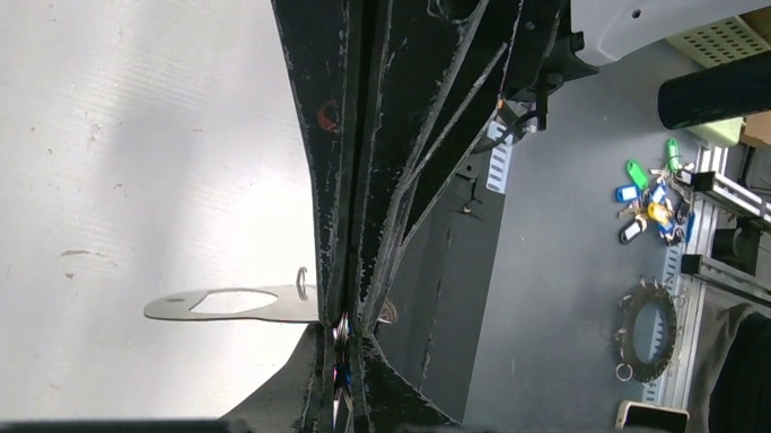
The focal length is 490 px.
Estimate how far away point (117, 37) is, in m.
0.35
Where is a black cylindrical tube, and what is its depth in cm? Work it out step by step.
Location: (770, 79)
Opposite edges: (736, 61), (749, 113)
Size in pixels = √((749 - 736)² + (113 - 61)²) = 54 px
True size ≈ 6.8 cm
Distance from the camera = focal length × true size / size in pixels = 490 × 6.8 / 54 = 61.7 cm
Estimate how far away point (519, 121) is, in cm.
50.5
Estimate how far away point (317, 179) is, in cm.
10.6
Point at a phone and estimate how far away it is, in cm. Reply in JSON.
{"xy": [647, 416], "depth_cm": 67.7}
